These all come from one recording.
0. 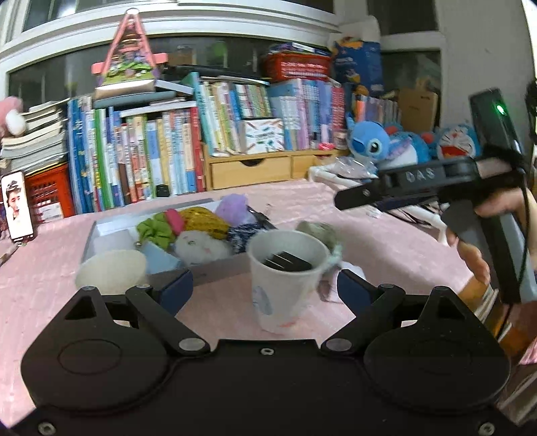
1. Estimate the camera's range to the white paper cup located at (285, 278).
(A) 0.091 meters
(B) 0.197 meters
(B) 0.197 meters
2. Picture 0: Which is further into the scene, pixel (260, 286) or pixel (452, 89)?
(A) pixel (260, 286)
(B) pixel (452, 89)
(B) pixel (452, 89)
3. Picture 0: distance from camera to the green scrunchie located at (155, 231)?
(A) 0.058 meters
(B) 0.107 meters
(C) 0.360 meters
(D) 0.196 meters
(C) 0.360 meters
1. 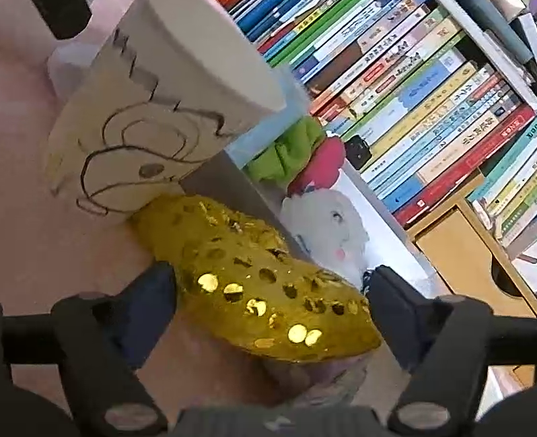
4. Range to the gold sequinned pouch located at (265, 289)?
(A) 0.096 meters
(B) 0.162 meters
(B) 0.162 meters
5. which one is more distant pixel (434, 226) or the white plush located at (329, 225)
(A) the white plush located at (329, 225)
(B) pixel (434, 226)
(B) pixel (434, 226)
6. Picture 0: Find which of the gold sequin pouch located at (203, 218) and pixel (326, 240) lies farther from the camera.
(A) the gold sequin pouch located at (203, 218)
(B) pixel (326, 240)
(A) the gold sequin pouch located at (203, 218)
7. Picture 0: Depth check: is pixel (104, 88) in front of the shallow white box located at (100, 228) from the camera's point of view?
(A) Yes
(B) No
(B) No
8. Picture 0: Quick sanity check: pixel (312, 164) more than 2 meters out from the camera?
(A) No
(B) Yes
(A) No
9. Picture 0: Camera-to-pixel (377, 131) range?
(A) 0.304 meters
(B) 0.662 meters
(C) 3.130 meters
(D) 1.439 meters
(B) 0.662 meters
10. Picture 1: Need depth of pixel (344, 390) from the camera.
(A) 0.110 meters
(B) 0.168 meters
(B) 0.168 meters
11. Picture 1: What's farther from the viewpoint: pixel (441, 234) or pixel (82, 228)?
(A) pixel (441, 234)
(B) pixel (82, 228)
(A) pixel (441, 234)
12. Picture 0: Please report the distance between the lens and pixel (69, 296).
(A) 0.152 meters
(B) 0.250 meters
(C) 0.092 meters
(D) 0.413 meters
(B) 0.250 meters
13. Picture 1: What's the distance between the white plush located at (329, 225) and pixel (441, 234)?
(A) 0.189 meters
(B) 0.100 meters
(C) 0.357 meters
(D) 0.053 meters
(C) 0.357 meters
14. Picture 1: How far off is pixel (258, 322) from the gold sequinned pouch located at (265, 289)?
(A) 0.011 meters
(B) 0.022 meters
(A) 0.011 meters
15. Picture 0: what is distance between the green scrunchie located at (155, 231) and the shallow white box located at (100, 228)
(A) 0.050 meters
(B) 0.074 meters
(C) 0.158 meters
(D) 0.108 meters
(C) 0.158 meters
